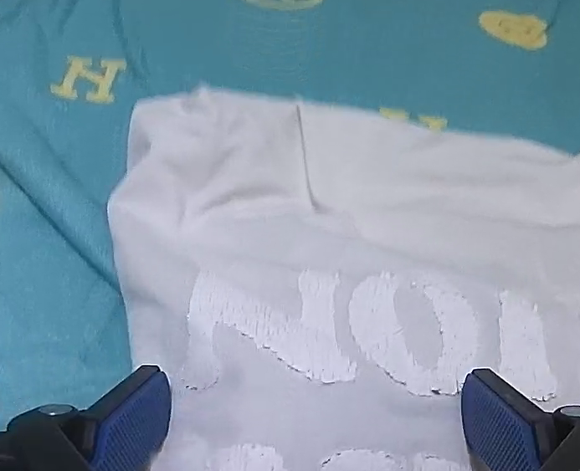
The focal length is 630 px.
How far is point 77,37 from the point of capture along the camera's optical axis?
0.398 metres

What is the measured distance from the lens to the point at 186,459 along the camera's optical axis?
0.143 metres

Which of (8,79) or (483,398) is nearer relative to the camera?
(483,398)

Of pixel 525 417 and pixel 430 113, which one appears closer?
pixel 525 417

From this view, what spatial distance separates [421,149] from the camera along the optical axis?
10.58 inches

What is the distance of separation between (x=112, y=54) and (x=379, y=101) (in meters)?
0.174

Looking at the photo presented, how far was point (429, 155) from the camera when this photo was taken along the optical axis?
26.7 centimetres

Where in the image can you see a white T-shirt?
(396,227)

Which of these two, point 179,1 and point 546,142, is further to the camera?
point 179,1

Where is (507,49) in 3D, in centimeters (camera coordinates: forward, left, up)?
(46.4, -17.2, 14.8)

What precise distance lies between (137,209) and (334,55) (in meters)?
0.258

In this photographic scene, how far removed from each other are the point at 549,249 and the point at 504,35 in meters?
0.329

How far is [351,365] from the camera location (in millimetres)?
165

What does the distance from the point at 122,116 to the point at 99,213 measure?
0.084 m

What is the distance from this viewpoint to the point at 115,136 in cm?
32.4

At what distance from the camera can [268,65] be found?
0.399 m

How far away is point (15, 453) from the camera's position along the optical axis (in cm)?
8.8

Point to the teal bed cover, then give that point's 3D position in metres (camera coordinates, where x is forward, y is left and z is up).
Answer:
(312, 2), at (0.478, -0.017, 0.187)

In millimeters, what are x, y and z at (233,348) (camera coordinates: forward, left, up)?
(164, 15, -30)
